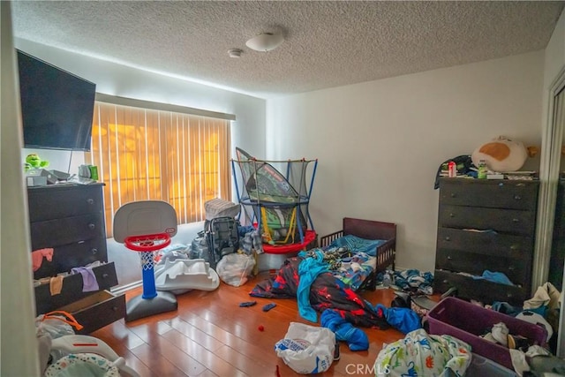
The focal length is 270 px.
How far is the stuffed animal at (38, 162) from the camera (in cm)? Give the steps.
Endpoints: (24, 163), (48, 163)
Real size ≈ 18.7 cm
Size in pixels = 48 - 24 = 24 px
Distance from the camera = focal length × real size / size in pixels = 270 × 18.7 / 24 = 210.4 cm
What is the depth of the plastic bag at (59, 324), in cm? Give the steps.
Endpoints: (38, 328), (76, 320)
Real size ≈ 20.2 cm
Size in pixels = √((76 - 38)² + (328 - 320)²) = 39 px
Distance from the camera = focal length × real size / size in pixels = 270 × 20.2 / 39 = 139.8 cm
